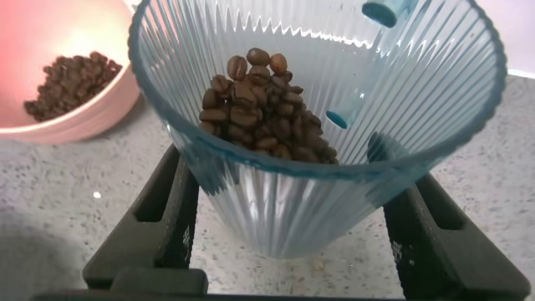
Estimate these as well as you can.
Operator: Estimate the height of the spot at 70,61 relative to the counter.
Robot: about 0.7 inches
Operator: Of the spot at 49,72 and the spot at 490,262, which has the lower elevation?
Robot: the spot at 49,72
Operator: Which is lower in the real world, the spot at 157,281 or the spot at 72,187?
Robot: the spot at 72,187
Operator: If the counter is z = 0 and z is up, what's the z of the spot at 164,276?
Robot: about 6.3 inches
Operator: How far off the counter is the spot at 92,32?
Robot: about 1.4 inches
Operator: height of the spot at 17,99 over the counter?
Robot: about 1.0 inches
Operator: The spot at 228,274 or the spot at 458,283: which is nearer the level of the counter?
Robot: the spot at 228,274
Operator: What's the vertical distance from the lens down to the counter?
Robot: about 9.1 inches
